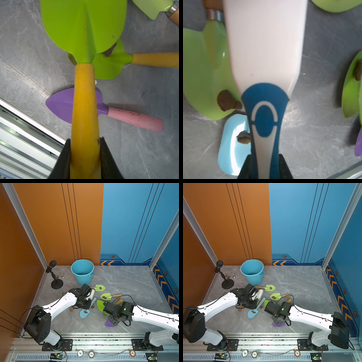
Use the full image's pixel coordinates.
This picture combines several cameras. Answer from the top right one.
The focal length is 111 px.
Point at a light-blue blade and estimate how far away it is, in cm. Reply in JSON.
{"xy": [230, 151], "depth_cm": 15.3}
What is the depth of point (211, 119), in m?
0.148
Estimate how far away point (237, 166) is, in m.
0.161
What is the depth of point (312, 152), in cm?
19.6
